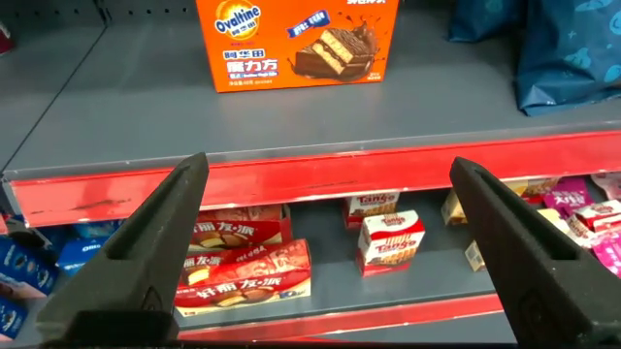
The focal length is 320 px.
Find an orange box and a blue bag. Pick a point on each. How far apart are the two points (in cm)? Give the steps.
Orange box: pixel (295, 44), depth ≈ 30.0 cm
Blue bag: pixel (563, 48), depth ≈ 27.9 cm
Gap in the image plane ≈ 23.8 cm
Depth gap = 30.0 − 27.9 = 2.1 cm
Straight-line distance = √(gap in the image plane² + depth gap²) = √(23.8² + 2.1²) = 23.9 cm
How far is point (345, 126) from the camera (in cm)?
29.0
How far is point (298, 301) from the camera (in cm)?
59.1
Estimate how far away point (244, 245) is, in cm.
59.6
